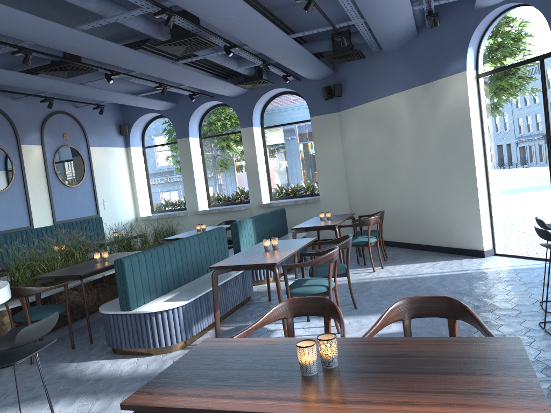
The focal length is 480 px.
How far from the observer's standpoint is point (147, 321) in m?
4.44

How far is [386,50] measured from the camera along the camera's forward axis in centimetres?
808

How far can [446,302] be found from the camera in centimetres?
250

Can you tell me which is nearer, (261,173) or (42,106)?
(42,106)

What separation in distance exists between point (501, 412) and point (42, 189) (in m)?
9.17

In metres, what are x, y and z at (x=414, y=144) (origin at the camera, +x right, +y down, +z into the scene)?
(2.29, -1.02, 7.87)

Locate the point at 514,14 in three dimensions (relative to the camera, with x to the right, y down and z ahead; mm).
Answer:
(3096, -2490, 6177)

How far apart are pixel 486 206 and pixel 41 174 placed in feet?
25.5

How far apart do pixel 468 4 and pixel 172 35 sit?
403cm

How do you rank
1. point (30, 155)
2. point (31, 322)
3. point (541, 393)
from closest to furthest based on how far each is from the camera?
1. point (541, 393)
2. point (31, 322)
3. point (30, 155)

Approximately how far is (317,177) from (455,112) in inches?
157

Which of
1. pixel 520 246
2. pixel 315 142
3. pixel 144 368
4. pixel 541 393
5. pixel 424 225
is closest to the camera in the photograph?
pixel 541 393

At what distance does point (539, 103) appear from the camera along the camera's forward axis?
19.8 ft

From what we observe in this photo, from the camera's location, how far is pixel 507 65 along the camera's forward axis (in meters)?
6.35

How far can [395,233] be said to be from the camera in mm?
8616

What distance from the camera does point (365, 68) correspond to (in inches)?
344

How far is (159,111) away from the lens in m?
11.1

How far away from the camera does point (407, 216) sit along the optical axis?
27.1 feet

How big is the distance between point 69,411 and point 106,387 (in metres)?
0.39

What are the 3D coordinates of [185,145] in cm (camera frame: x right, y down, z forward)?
(-207, -140, 1097)

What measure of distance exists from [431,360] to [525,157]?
540cm

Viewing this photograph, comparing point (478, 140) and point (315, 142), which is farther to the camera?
point (315, 142)
